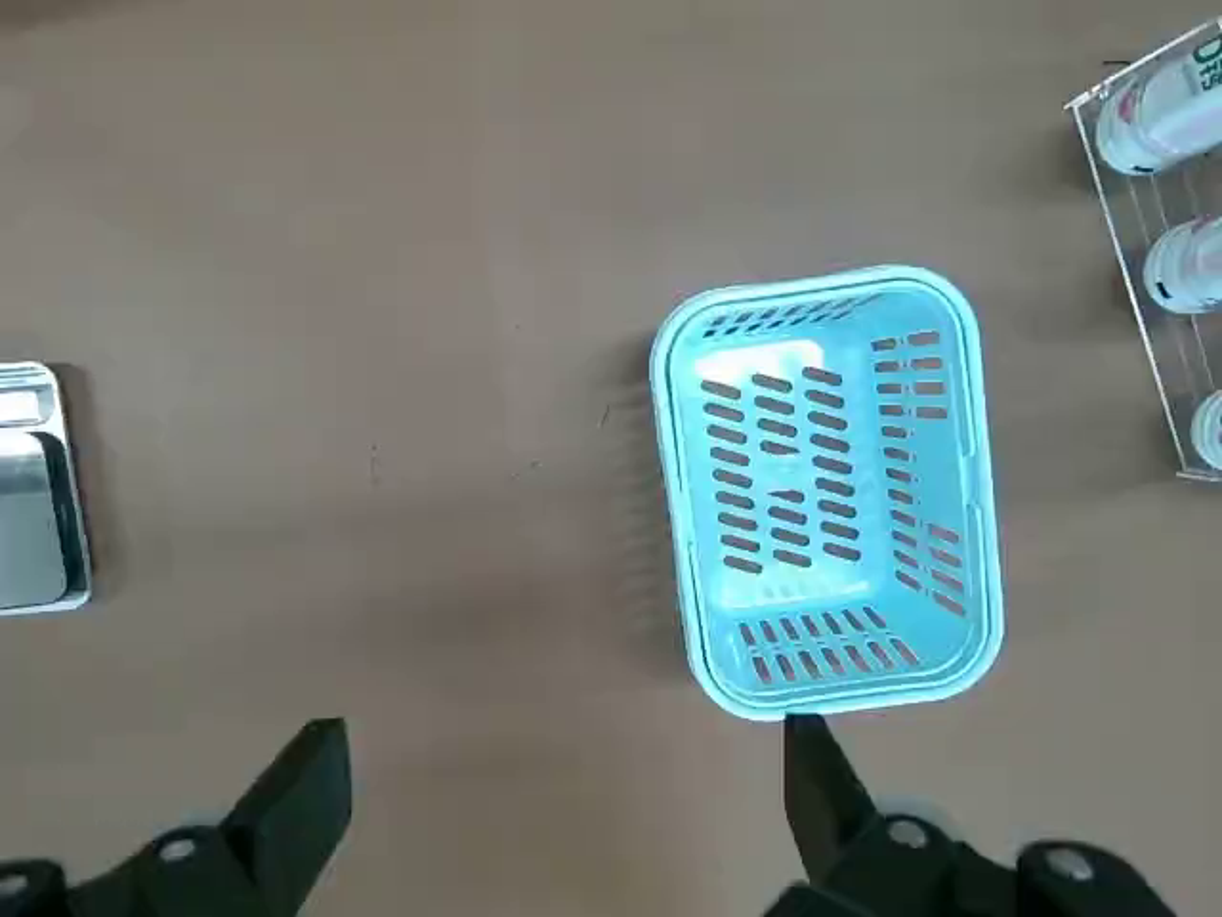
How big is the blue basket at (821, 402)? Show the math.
Actual size ≈ 26.6 cm
Opposite edges: (805, 281), (860, 707)
Apparent size = √((860 - 805)² + (707 - 281)²) = 430 px
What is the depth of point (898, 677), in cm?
47.2
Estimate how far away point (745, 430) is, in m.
0.591
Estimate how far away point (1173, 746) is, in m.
0.616
